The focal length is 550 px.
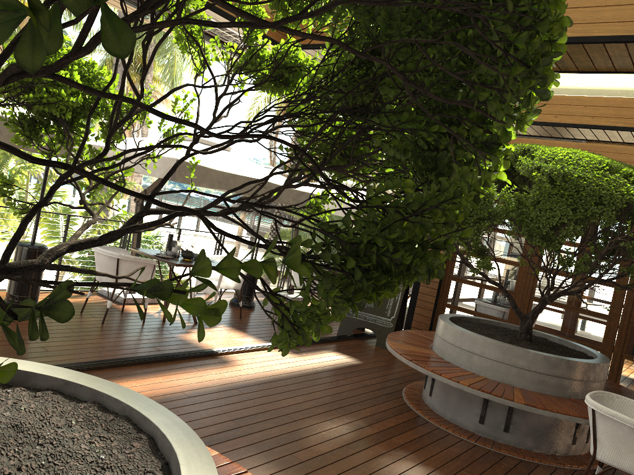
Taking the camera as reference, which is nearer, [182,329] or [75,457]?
[75,457]

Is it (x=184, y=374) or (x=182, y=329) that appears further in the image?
(x=182, y=329)

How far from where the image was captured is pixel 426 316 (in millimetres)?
8957

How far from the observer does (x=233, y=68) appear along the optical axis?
213cm

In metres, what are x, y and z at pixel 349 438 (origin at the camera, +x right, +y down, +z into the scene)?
(0.25, 1.62, 4.19)

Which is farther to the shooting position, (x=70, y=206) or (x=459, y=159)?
(x=70, y=206)

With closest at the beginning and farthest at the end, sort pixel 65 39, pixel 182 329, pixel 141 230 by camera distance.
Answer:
pixel 141 230
pixel 65 39
pixel 182 329

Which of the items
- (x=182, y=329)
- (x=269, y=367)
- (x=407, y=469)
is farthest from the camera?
(x=182, y=329)

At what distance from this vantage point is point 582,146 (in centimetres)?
738

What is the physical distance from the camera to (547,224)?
4073mm

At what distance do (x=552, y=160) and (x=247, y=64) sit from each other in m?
3.14

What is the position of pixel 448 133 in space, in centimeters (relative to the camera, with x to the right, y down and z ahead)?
(28, -20, 118)

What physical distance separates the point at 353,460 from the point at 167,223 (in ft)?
8.33

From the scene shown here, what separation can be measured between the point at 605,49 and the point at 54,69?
11.3 ft

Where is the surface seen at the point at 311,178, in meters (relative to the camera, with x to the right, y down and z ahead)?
(-0.02, -0.14, 1.60)

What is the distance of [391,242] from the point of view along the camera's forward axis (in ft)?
2.99

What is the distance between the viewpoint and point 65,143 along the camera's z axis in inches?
97.3

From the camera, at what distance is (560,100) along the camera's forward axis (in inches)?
216

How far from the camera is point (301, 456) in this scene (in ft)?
12.2

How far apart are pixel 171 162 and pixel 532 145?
3.30 metres

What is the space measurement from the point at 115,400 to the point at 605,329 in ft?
24.0

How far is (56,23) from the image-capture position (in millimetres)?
274

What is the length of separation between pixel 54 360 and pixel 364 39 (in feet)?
14.5
